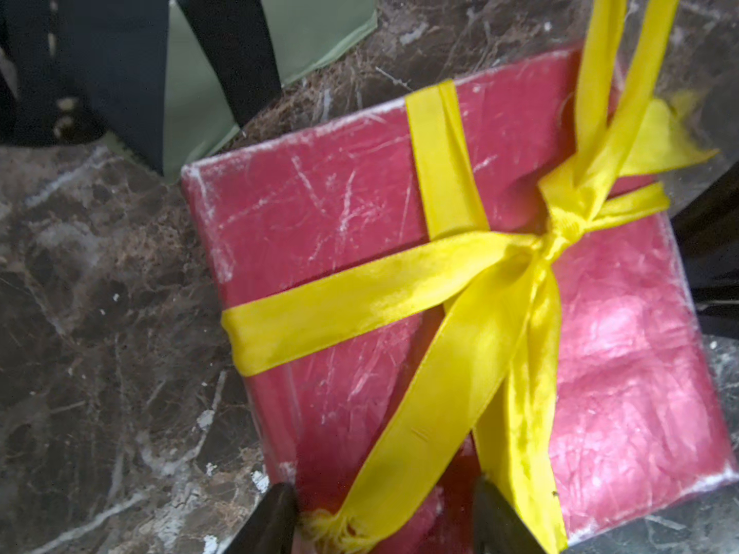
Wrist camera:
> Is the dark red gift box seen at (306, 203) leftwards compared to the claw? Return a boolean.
True
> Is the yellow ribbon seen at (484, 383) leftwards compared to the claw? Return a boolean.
False
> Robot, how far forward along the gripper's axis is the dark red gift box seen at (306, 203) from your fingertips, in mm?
The dark red gift box seen at (306, 203): 33 mm.
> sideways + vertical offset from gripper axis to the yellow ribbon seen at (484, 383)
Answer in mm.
The sideways and vertical offset from the gripper's axis to the yellow ribbon seen at (484, 383) is 25 mm to the right and 33 mm up.
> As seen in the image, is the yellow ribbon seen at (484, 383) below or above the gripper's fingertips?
In the image, the yellow ribbon seen at (484, 383) is above the gripper's fingertips.
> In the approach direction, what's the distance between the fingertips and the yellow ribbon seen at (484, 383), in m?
About 0.006 m.
